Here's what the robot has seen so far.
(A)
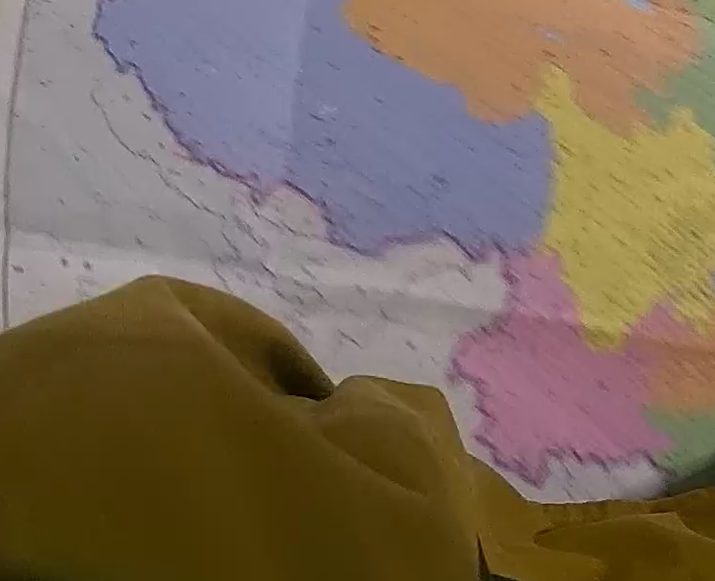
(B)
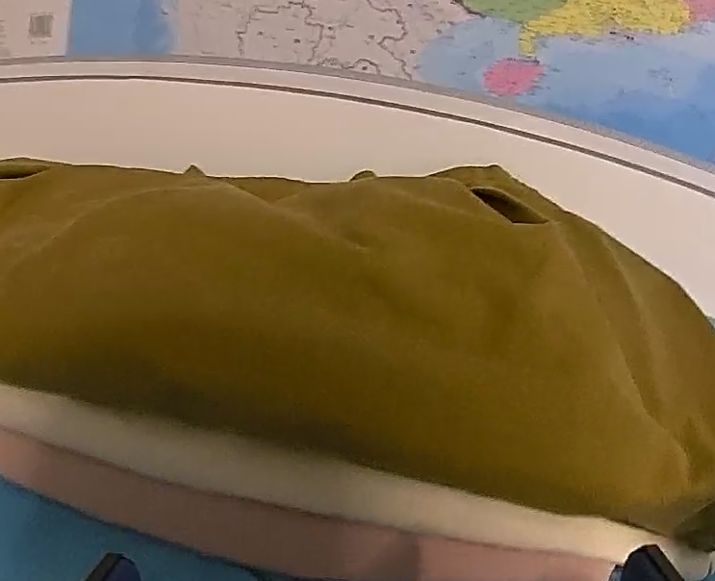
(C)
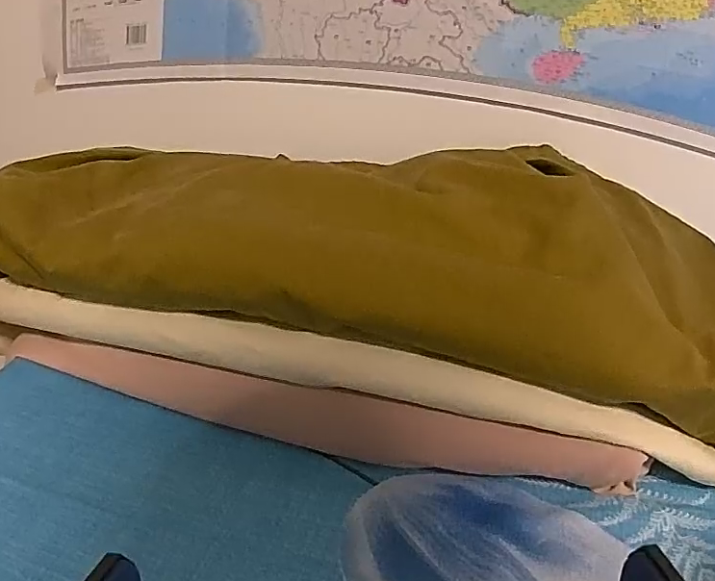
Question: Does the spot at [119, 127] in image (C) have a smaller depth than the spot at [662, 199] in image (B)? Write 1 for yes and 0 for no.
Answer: 0

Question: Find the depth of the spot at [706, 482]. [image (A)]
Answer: about 285 mm

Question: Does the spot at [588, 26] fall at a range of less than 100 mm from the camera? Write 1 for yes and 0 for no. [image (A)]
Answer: 0

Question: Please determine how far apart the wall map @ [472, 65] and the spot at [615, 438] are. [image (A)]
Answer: about 209 mm

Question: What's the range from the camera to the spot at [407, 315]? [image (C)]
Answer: about 247 mm

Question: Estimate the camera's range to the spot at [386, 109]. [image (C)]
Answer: about 490 mm

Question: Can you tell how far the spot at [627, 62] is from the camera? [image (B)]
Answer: about 358 mm

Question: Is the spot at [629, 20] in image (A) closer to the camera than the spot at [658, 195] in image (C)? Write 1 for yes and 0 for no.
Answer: 1

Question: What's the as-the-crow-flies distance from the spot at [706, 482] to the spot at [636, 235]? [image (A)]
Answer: about 150 mm

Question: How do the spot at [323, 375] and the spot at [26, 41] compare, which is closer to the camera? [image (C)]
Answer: the spot at [323, 375]

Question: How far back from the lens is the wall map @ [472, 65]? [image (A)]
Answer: about 274 mm

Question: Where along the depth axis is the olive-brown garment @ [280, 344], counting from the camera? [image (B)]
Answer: about 202 mm

